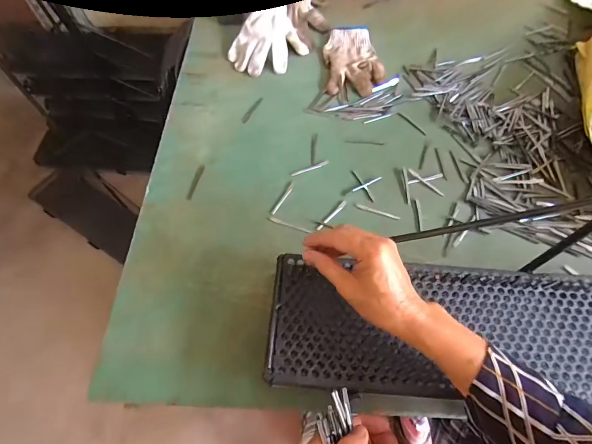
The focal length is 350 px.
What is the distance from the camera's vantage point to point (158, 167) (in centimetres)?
55.9

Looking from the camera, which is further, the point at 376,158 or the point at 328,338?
the point at 376,158

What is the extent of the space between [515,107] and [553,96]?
8.8 cm

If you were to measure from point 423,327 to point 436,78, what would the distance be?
0.547 m

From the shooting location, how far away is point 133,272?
47.2cm

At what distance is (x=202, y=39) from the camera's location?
0.738 metres

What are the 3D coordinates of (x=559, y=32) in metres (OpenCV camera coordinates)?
(0.561, -0.403, 0.742)

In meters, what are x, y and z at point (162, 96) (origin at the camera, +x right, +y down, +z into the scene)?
(-0.252, -0.237, 0.658)

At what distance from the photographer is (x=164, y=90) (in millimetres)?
661

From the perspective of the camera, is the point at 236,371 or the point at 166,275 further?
the point at 166,275

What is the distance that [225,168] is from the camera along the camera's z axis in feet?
1.873

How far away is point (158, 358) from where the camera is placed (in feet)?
1.397

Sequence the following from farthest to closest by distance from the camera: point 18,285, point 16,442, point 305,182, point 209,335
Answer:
point 18,285
point 16,442
point 305,182
point 209,335

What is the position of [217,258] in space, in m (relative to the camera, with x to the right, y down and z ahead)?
(-0.111, 0.052, 0.497)

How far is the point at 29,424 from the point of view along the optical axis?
91.1cm

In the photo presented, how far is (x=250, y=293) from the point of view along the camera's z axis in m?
0.473

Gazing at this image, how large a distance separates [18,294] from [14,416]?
0.480 metres

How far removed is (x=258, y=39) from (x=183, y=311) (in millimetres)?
530

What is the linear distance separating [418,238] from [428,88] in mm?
319

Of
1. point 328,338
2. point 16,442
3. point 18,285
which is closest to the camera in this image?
point 328,338

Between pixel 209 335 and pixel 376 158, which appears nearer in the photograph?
pixel 209 335

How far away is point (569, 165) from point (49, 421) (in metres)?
1.306

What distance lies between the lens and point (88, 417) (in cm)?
92.7
